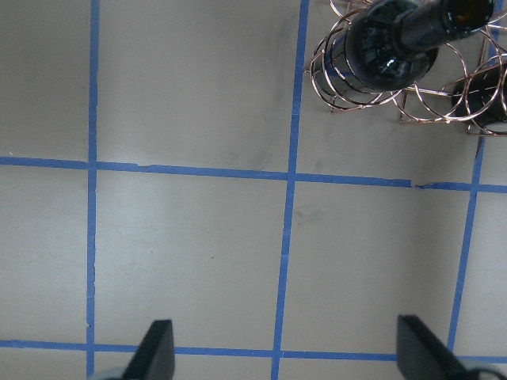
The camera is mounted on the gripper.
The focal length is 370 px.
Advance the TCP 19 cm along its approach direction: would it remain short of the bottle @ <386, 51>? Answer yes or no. No
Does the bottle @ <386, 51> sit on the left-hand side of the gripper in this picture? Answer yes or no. No
